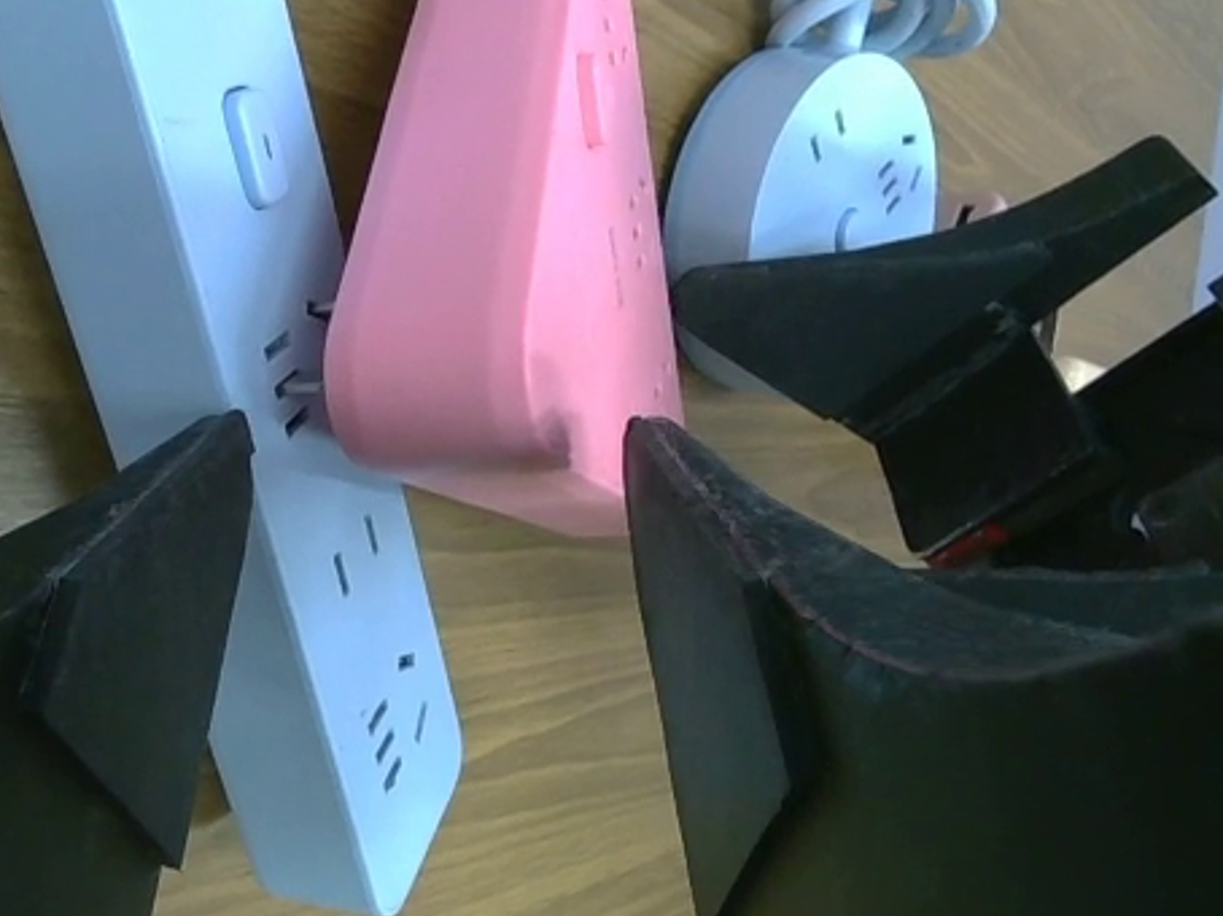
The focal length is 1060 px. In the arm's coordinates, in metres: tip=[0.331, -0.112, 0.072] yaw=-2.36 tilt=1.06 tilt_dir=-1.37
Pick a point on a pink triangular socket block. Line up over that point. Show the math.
Pink triangular socket block: at (499, 338)
Where the gripper would land: (437, 434)
Gap right in the picture ≈ -0.001 m
Gap up in the picture ≈ 0.015 m
Picture right, in the arm's axes = (cos(yaw), sin(yaw)) = (cos(-2.36), sin(-2.36)) = (-0.710, -0.704)
Picture up, in the arm's axes = (-sin(yaw), cos(yaw)) = (0.704, -0.710)
Move = gap right * picture right + gap up * picture up = -0.001 * (-0.710, -0.704) + 0.015 * (0.704, -0.710) = (0.011, -0.010) m
Target = tip + move = (0.331, -0.112) + (0.011, -0.010) = (0.342, -0.122) m
Length of the move = sqrt(0.011^2 + (-0.010)^2) = 0.015 m
Lined up already (within 0.02 m)? 0.015 < 0.02, so yes
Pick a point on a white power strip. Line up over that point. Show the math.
White power strip: at (127, 9)
Where the gripper would land: (437, 434)
Gap right in the picture ≈ -0.036 m
Gap up in the picture ≈ 0.057 m
Picture right, in the arm's axes = (cos(yaw), sin(yaw)) = (cos(-2.36), sin(-2.36)) = (-0.710, -0.704)
Picture up, in the arm's axes = (-sin(yaw), cos(yaw)) = (0.704, -0.710)
Move = gap right * picture right + gap up * picture up = -0.036 * (-0.710, -0.704) + 0.057 * (0.704, -0.710) = (0.066, -0.015) m
Target = tip + move = (0.331, -0.112) + (0.066, -0.015) = (0.397, -0.127) m
Length of the move = sqrt(0.066^2 + (-0.015)^2) = 0.068 m
Lined up already (within 0.02 m)? 0.068 >= 0.02, so no
